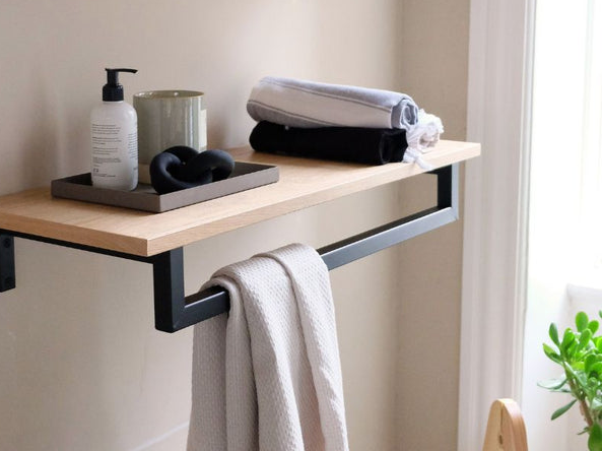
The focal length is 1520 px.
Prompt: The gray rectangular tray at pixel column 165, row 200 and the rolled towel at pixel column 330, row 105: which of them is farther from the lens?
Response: rolled towel

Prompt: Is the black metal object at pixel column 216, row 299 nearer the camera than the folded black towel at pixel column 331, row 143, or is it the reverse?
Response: black metal object

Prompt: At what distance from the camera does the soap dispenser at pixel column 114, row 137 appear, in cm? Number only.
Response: 214.6

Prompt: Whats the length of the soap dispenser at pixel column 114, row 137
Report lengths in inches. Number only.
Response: 6.7

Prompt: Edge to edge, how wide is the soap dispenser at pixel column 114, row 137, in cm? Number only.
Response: 6.3

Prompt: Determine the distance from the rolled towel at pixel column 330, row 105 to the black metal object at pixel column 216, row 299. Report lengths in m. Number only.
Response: 0.490

